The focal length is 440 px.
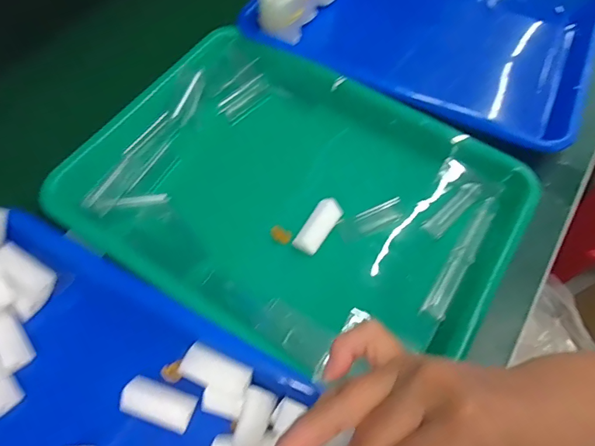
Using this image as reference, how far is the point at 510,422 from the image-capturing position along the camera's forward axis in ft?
0.532

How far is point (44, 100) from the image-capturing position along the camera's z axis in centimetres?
64.7

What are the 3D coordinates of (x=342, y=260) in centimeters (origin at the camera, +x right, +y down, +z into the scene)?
(3.5, 2.9, 34.8)

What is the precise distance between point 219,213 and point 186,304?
0.097 meters

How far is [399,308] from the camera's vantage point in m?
0.331

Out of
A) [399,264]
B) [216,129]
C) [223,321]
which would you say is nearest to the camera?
[223,321]

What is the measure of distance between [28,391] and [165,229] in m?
0.144

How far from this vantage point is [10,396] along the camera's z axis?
290 millimetres

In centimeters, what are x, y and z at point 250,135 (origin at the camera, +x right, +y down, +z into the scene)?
(-4.4, -8.1, 40.9)

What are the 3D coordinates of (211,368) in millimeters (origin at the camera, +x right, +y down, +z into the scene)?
(-56, 95, 288)

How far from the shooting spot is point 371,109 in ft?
1.314

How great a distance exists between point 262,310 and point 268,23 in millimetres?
274

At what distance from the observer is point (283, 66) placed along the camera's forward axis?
1.365 feet

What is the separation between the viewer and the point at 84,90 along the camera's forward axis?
66.6 cm

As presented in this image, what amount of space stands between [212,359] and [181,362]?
0.82 inches

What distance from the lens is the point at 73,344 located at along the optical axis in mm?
307

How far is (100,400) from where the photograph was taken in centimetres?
29.2

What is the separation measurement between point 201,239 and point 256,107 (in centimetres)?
13.9

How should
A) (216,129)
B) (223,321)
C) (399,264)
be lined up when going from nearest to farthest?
(223,321) < (399,264) < (216,129)

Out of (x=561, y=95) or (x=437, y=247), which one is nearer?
(x=437, y=247)

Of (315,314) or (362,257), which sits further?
(362,257)

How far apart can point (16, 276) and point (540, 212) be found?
0.402 m

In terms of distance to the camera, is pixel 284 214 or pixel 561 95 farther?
pixel 561 95
